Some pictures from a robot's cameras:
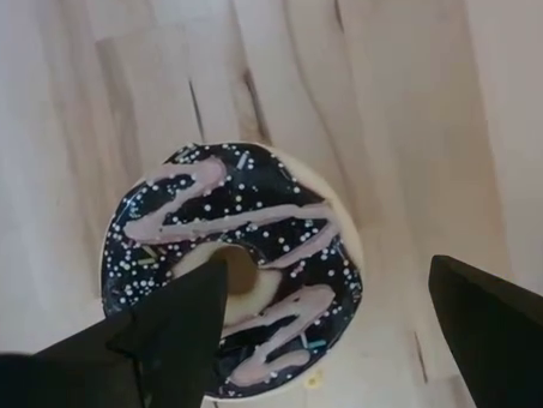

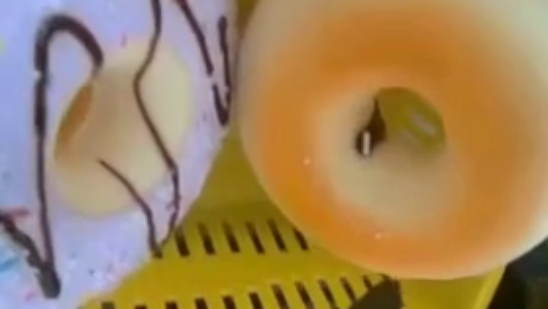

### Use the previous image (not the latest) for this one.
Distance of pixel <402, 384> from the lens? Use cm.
14.1

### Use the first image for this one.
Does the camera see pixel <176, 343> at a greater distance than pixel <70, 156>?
Nope

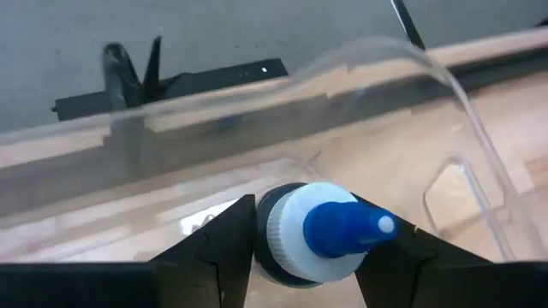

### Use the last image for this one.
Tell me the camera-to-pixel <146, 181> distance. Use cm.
16.6

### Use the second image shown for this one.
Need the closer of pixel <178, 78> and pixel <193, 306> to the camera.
pixel <178, 78>

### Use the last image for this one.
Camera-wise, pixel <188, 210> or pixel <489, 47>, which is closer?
pixel <188, 210>

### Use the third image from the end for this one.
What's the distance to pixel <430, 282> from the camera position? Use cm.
10.5

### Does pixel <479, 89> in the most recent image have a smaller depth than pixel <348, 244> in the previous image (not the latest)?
Nope

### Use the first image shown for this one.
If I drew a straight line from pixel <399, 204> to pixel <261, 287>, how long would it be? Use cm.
5.9

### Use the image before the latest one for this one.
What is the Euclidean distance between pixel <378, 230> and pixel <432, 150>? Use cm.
2.2

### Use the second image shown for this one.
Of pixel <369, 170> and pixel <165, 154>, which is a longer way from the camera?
pixel <369, 170>

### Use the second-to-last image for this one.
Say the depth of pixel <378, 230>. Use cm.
13.8

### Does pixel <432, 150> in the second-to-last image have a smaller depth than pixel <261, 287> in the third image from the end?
Nope

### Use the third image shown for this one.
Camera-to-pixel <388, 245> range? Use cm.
7.0

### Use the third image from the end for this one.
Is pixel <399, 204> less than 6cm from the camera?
Nope

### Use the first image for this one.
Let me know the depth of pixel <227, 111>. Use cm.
13.8

